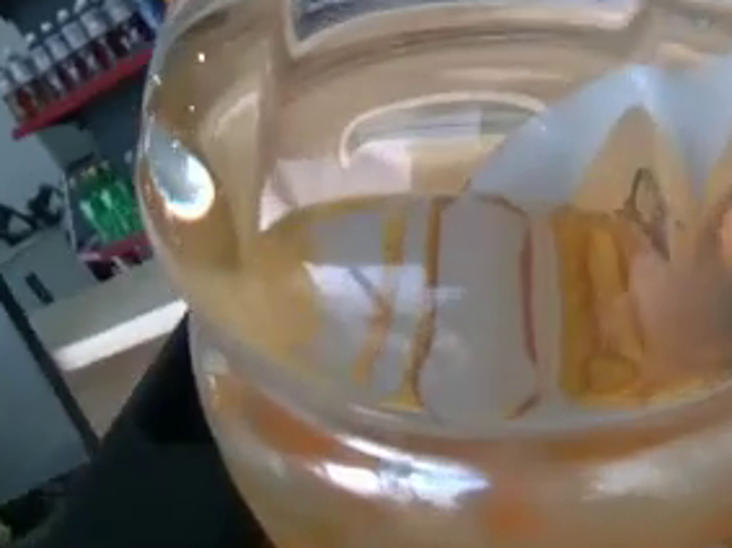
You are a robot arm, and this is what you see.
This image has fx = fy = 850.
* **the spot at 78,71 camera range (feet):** 8
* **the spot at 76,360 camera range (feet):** 2
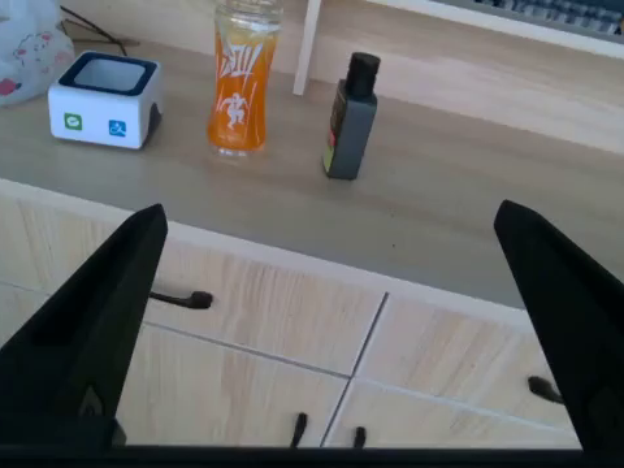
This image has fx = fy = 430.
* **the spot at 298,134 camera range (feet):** 2
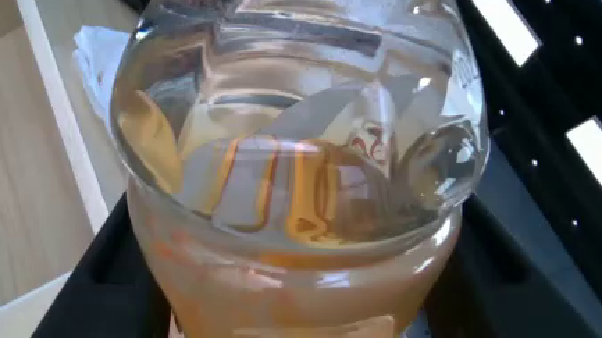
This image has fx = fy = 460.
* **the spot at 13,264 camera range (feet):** 3
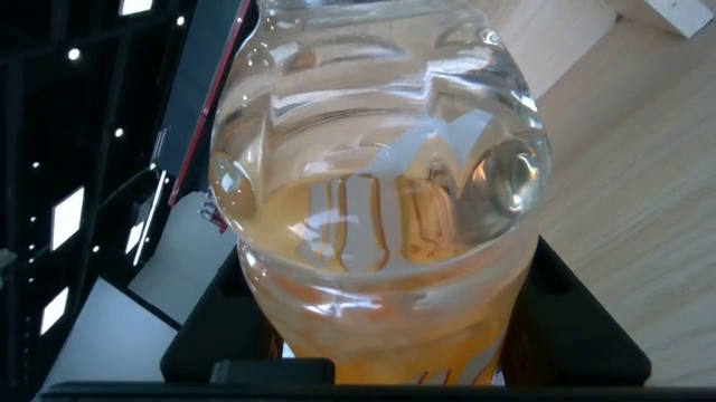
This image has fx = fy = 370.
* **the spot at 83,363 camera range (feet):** 2
